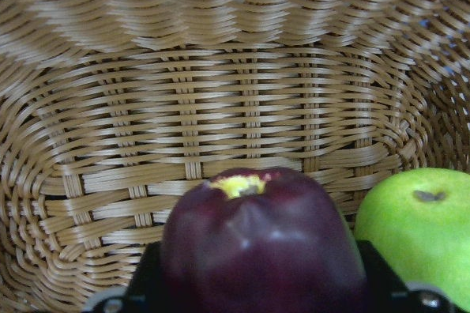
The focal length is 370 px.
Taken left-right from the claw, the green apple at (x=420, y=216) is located 7.7 centimetres right.
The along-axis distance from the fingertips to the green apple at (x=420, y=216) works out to 1.2 centimetres.
